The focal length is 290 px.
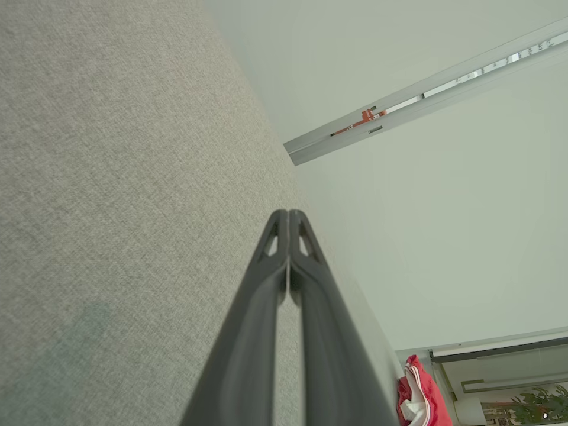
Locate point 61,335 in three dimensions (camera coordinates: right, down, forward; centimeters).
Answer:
(-10.0, 5.5, 12.6)

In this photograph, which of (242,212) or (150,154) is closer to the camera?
(150,154)

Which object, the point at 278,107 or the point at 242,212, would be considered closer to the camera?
the point at 242,212

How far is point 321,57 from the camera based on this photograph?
0.653 m

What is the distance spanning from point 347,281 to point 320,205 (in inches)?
16.26

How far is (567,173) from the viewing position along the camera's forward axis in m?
0.706

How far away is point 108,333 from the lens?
143mm

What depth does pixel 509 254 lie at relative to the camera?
0.868m

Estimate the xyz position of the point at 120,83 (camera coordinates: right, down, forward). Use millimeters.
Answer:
(-112, -89, 189)

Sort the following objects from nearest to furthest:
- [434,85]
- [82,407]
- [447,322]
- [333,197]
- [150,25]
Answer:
[82,407] → [150,25] → [434,85] → [333,197] → [447,322]

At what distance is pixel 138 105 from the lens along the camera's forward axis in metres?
0.198

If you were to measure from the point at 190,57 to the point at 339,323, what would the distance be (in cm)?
29.3

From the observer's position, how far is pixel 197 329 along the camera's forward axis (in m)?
0.189

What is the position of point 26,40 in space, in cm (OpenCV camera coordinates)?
(-13.9, -9.3, 14.3)

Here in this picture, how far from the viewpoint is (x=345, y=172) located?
804mm

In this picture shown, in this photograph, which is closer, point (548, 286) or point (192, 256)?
point (192, 256)

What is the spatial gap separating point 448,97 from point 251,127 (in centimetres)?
55.4

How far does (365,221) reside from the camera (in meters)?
0.882

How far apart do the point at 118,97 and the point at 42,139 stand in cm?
6.2

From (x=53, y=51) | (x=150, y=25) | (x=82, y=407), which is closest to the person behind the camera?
(x=82, y=407)

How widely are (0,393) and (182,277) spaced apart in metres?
0.099

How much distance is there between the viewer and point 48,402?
11.7 centimetres

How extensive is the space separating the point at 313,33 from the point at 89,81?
59.2 centimetres
